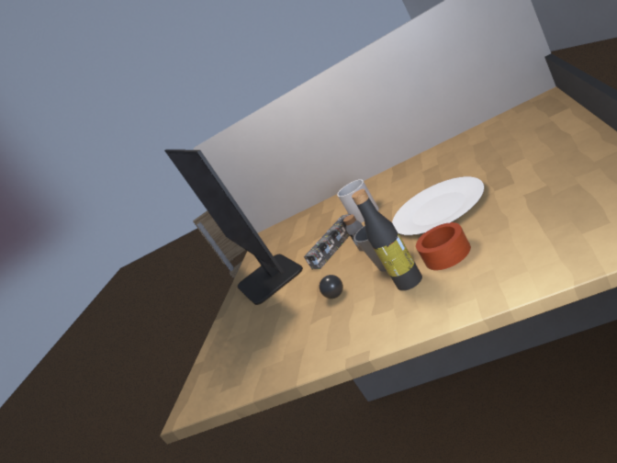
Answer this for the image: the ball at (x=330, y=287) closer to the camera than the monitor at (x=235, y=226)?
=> Yes
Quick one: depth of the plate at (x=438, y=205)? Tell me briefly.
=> Roughly 132 cm from the viewpoint.
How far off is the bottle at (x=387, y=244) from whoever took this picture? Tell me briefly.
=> Approximately 104 cm.
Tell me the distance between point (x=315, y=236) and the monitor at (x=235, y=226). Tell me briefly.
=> Just about 32 cm.
